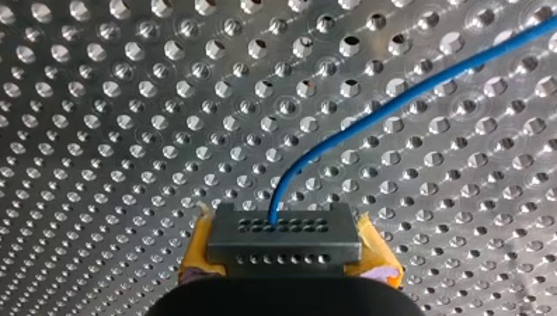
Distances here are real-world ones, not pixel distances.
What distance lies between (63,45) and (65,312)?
0.29 m

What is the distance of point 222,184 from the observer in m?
0.25

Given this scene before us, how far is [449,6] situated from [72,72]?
0.583ft

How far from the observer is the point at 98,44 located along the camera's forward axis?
0.20 m

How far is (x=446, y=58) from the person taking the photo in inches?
6.98

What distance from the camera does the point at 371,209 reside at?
239 millimetres

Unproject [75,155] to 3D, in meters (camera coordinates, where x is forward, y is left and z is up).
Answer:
(0.254, 0.122, 0.002)

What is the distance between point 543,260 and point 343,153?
135 millimetres

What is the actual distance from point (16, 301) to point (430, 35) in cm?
42.4

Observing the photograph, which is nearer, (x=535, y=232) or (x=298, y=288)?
(x=298, y=288)

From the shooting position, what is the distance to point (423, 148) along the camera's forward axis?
0.678 ft

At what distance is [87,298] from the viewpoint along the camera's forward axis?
1.204ft

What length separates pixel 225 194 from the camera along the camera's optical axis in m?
0.25

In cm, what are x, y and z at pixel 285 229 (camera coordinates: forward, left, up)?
(11.6, -0.2, -2.0)

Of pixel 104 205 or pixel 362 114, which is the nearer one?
pixel 362 114

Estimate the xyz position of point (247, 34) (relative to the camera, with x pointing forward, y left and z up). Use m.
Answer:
(0.186, 0.013, 0.054)

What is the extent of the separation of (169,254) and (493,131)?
0.730 feet

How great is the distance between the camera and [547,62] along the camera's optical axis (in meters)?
0.17

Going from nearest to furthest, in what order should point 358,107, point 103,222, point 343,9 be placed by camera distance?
point 343,9 < point 358,107 < point 103,222

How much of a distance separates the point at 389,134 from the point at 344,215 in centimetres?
9.4

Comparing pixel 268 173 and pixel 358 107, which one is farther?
pixel 268 173

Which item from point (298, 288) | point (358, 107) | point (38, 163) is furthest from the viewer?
point (38, 163)

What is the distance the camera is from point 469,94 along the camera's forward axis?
185mm
